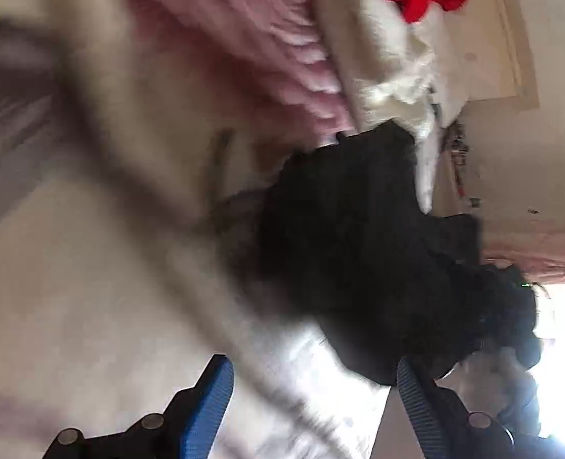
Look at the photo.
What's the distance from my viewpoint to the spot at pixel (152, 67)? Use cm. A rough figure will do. Approximately 18 cm
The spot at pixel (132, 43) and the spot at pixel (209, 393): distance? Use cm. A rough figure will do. Approximately 21 cm
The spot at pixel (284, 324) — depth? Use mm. Approximately 282 mm
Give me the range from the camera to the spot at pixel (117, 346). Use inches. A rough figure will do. Approximately 6 in
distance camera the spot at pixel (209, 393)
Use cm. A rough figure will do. Approximately 9 cm
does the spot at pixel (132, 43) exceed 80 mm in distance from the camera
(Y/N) Y
